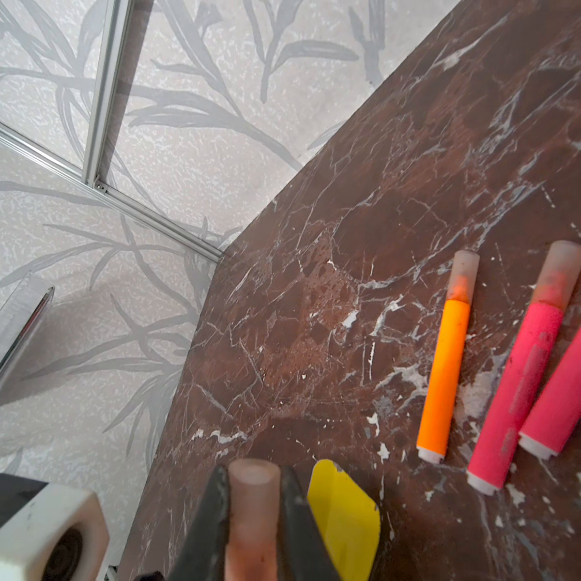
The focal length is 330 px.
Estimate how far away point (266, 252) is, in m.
0.625
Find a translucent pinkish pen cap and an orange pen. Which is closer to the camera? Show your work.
Translucent pinkish pen cap: at (565, 257), depth: about 17.7 cm
Orange pen: at (452, 333), depth: about 21.5 cm
Depths: 17.7 < 21.5
Answer: translucent pinkish pen cap
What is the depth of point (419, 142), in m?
0.350
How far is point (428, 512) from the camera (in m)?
0.194
